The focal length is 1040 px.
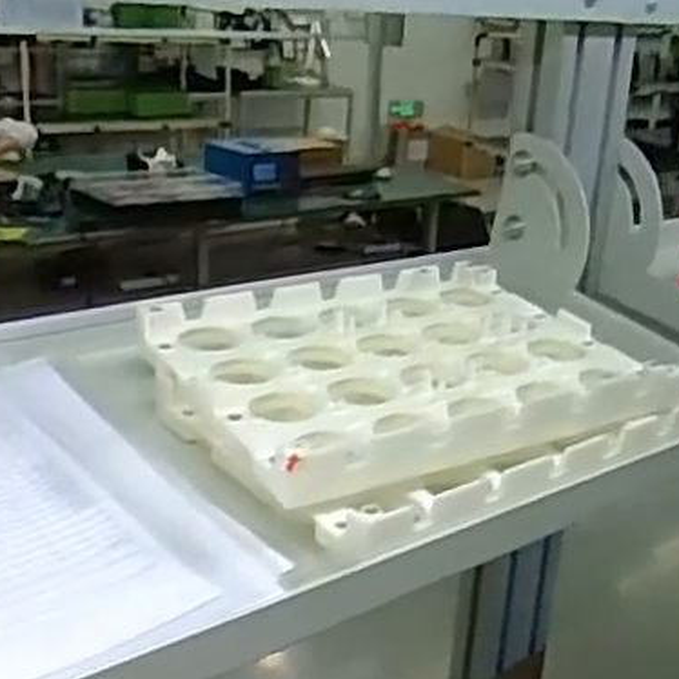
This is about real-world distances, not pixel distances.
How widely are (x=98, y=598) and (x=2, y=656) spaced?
0.141 feet

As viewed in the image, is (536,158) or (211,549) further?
(536,158)

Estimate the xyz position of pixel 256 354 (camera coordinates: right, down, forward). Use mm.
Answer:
(-43, 8, 544)

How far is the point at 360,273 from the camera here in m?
0.623

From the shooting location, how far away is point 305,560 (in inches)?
17.00

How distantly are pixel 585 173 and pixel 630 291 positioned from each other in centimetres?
9.8

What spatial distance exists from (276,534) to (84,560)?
8.3 centimetres

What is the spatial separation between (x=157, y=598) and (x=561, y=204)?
0.429m

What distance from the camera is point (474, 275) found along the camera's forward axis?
25.65 inches

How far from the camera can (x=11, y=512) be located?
44.3cm

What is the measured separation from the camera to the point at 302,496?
429 millimetres

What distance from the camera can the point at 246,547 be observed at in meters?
0.443

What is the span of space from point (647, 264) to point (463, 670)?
391 millimetres

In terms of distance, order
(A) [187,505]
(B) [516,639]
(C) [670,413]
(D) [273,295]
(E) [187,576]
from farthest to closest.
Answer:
1. (B) [516,639]
2. (D) [273,295]
3. (C) [670,413]
4. (A) [187,505]
5. (E) [187,576]

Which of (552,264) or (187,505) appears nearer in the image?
(187,505)

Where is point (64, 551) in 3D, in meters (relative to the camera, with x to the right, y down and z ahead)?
(-0.111, 0.086, 0.424)

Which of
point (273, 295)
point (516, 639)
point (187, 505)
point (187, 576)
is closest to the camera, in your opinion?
point (187, 576)

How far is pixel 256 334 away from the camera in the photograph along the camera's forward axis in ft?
1.887

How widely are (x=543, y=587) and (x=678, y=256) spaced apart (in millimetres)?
307

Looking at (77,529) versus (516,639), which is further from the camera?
(516,639)

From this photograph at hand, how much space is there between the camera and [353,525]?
42.1cm

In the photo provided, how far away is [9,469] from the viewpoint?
0.471 meters

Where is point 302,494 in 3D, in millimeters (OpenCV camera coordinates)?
(-15, 64, 428)
